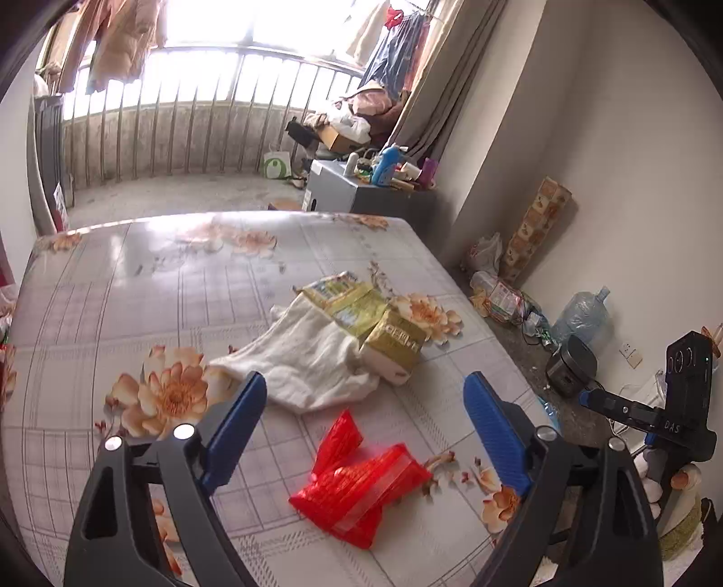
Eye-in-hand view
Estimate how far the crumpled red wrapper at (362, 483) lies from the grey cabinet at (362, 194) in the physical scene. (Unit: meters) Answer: approx. 1.025 m
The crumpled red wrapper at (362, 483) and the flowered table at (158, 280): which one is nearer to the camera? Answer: the crumpled red wrapper
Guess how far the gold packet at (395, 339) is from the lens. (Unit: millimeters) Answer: approx. 275 mm
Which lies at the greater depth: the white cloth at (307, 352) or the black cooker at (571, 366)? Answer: the black cooker
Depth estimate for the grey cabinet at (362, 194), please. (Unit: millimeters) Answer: approx. 1028 mm
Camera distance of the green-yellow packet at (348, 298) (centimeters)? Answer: approx. 33.1 cm
